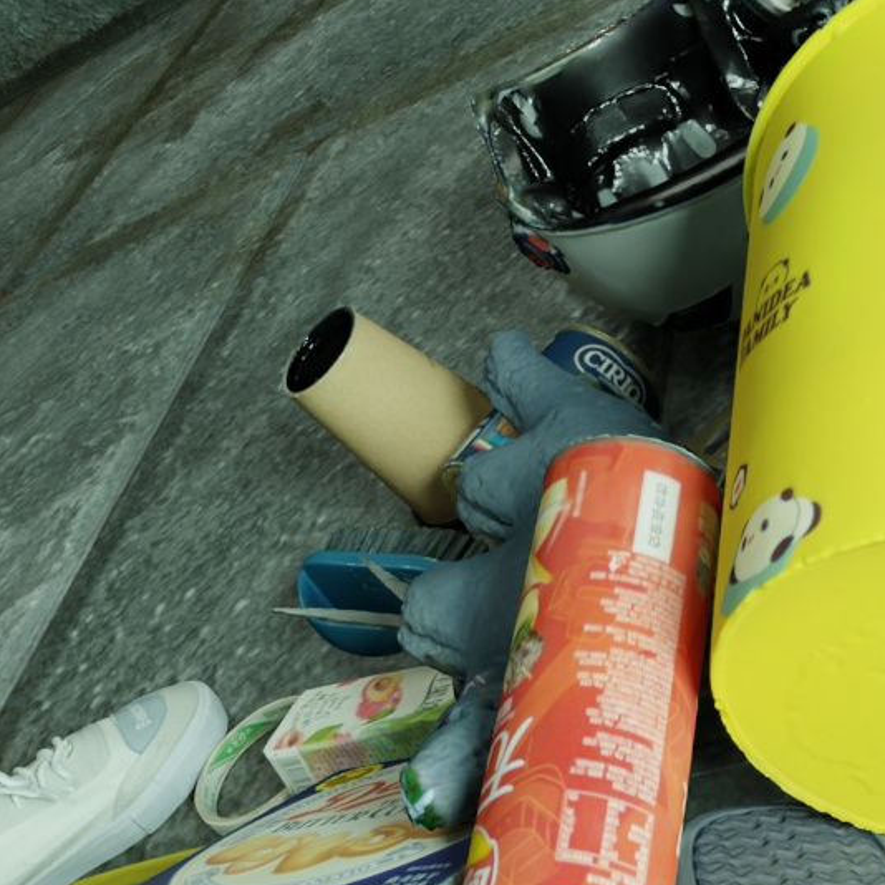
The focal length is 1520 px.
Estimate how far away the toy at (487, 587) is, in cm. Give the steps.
Edges: (632, 401), (418, 823)
True size parallel to the image plane ≈ 20.9 cm
Size in the image = √((632 − 418)² + (823 − 401)²) = 473 px
Depth = focal length × true size ÷ size in the image = 1520 × 20.9 ÷ 473 = 67.2 cm
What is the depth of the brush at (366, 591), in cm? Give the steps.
Edges: (315, 551), (487, 550)
True size parallel to the image plane ≈ 9.4 cm
Size in the image = √((487 − 315)² + (551 − 550)²) = 172 px
Depth = focal length × true size ÷ size in the image = 1520 × 9.4 ÷ 172 = 83.1 cm
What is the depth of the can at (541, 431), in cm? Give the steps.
Edges: (579, 367), (496, 541)
True size parallel to the image plane ≈ 10.5 cm
Size in the image = √((579 − 496)² + (541 − 367)²) = 193 px
Depth = focal length × true size ÷ size in the image = 1520 × 10.5 ÷ 193 = 82.7 cm
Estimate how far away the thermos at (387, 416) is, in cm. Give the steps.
Edges: (290, 359), (457, 518)
True size parallel to the image plane ≈ 13.4 cm
Size in the image = √((457 − 290)² + (518 − 359)²) = 231 px
Depth = focal length × true size ÷ size in the image = 1520 × 13.4 ÷ 231 = 88.2 cm
